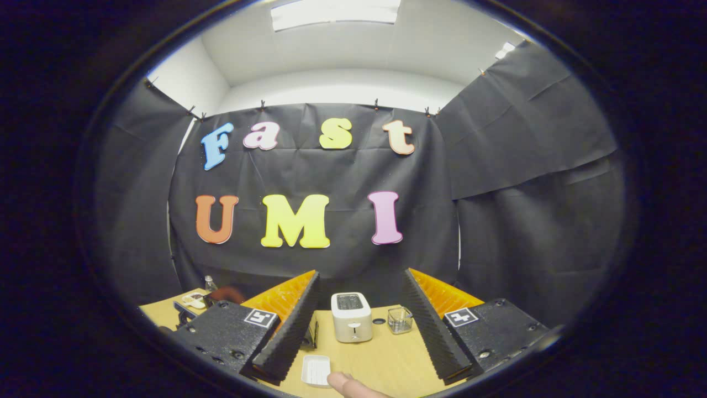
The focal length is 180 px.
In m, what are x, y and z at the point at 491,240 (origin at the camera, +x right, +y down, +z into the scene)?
(0.660, 0.204, 0.655)

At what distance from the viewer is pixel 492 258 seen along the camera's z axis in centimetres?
62.9

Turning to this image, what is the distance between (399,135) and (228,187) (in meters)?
1.121

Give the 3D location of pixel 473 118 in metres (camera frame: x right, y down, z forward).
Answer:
(0.658, -0.537, 0.722)

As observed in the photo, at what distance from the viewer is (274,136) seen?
0.965 m

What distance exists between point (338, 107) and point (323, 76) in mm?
618

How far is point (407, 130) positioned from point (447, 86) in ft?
3.627

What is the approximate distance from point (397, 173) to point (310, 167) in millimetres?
504

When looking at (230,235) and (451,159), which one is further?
(451,159)

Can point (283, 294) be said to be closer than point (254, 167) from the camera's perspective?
Yes

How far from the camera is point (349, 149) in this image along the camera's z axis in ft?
3.359

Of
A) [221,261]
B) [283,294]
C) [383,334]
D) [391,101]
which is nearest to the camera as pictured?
[283,294]

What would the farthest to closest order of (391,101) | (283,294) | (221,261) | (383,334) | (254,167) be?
1. (391,101)
2. (254,167)
3. (221,261)
4. (383,334)
5. (283,294)

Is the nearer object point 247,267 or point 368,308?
point 368,308

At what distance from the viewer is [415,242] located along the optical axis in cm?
93.9

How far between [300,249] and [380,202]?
51.0 centimetres

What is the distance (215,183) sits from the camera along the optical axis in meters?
0.801

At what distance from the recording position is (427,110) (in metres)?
1.150

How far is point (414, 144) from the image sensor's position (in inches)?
41.85

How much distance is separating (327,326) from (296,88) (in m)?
1.806

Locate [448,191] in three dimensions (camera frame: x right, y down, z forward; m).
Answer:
(0.573, -0.079, 0.989)

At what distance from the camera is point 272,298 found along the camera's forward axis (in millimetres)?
87

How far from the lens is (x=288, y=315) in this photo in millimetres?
71
